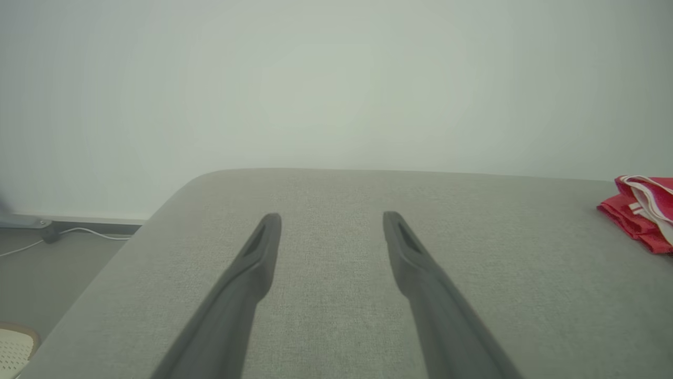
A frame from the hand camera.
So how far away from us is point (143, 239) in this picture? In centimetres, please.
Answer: About 35.2 cm
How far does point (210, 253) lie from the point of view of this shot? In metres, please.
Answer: About 0.322 m
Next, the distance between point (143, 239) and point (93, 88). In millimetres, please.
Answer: About 589 mm
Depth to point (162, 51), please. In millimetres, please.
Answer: About 594 mm
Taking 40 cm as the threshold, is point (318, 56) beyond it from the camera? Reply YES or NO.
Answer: YES
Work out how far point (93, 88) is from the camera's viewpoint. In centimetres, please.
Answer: About 64.1 cm
